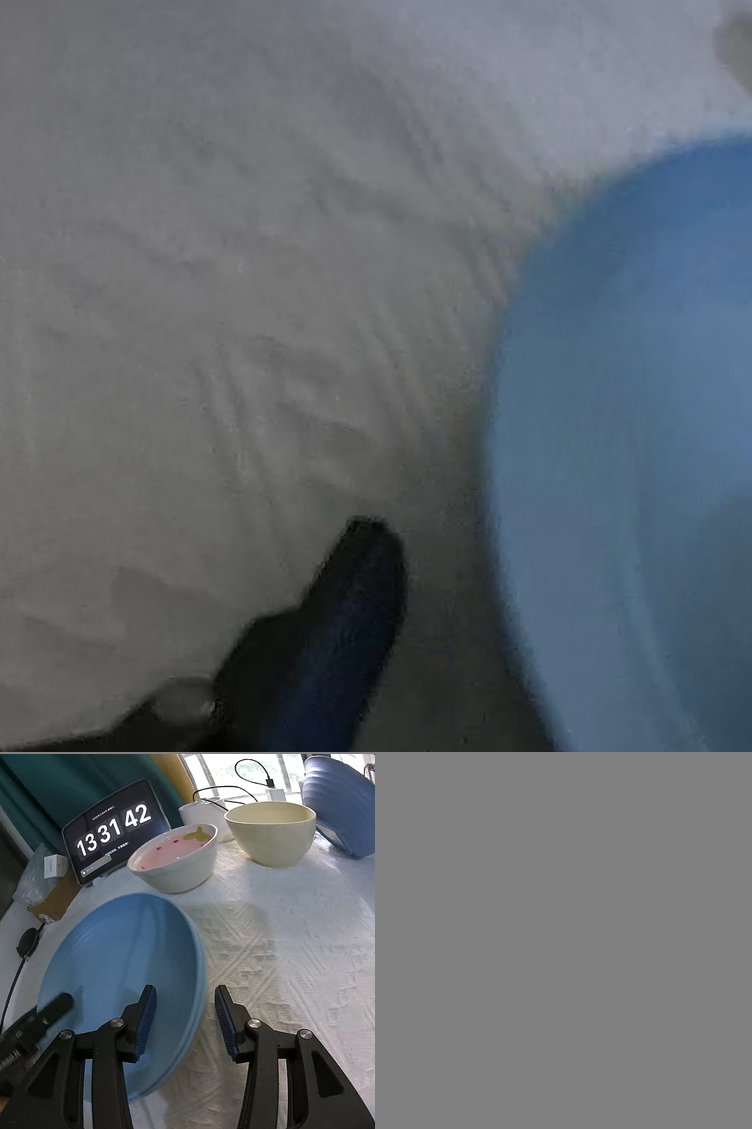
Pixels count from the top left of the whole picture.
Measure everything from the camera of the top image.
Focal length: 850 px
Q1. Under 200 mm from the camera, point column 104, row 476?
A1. yes

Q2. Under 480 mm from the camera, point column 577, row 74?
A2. yes

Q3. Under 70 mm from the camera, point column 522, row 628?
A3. no

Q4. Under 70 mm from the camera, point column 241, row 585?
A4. no

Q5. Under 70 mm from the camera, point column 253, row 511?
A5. no

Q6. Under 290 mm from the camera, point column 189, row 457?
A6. yes

